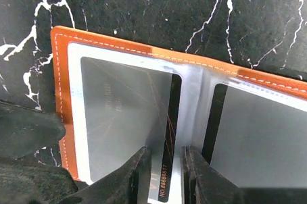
hand lateral shift for the brown card holder @ <62, 98> (m; count left as positive) = 0.06
the grey credit card @ <120, 118> left-right relation to gripper = left
fingers to the brown card holder @ <62, 98> forward along the approach axis (m) = 0.03
